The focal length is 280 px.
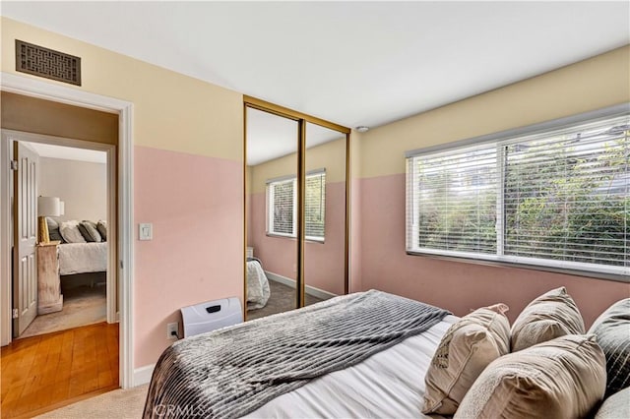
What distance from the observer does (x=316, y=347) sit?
137cm

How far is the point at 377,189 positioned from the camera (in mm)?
3564

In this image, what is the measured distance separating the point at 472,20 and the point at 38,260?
500 cm

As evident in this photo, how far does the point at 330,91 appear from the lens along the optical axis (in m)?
2.62

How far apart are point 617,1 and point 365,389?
237cm

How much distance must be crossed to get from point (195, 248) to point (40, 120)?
2.12 metres

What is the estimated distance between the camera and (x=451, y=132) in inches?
111

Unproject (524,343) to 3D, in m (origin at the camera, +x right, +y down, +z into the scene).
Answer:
(0.75, 0.48, 1.00)

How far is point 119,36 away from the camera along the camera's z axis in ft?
5.99

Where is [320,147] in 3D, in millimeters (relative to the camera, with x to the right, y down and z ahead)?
(68, -781, 3465)

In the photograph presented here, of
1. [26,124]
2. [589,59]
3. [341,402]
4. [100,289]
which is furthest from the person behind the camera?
[100,289]

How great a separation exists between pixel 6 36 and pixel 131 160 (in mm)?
904

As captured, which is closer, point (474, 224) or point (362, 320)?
point (362, 320)

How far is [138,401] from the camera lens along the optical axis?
1.88 metres

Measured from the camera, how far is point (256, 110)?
279 centimetres

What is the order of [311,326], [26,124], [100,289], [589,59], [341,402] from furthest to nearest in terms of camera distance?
[100,289] → [26,124] → [589,59] → [311,326] → [341,402]

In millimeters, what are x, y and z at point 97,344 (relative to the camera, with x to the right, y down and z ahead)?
(-2133, 1330, 2727)

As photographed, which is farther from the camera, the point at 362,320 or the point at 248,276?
the point at 248,276

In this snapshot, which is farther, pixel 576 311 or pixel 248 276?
pixel 248 276

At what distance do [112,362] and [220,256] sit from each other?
4.18 ft

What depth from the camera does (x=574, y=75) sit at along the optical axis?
2.09m

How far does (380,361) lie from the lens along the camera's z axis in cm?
127

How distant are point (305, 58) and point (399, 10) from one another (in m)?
0.74
